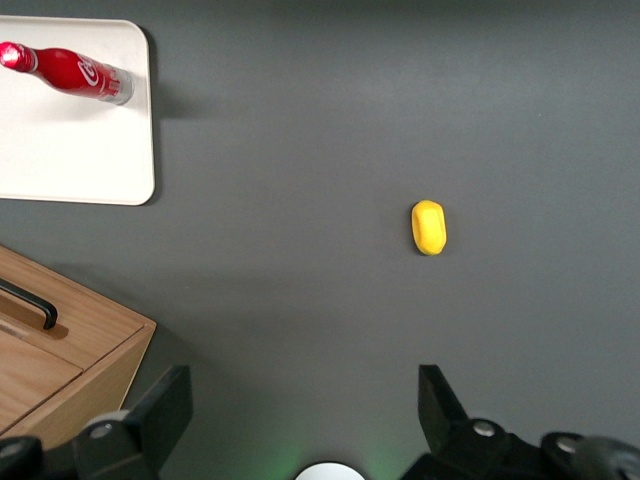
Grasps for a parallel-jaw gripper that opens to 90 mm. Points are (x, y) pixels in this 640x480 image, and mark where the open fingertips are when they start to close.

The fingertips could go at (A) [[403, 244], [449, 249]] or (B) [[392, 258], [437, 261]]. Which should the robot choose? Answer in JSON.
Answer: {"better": "A", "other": "misses"}

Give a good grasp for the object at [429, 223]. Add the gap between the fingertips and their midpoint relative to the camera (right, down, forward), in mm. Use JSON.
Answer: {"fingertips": [[405, 228], [448, 222]], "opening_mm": 63, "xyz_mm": [153, -22, 575]}

